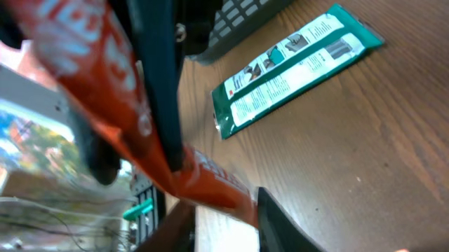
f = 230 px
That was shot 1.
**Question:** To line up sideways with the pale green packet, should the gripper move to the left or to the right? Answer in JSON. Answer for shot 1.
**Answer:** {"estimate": "right"}

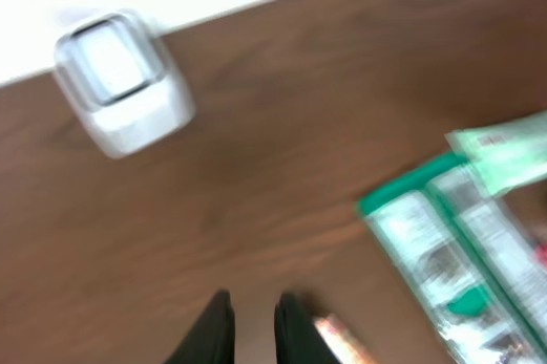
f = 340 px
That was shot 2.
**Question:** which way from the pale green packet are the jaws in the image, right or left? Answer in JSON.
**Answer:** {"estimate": "left"}

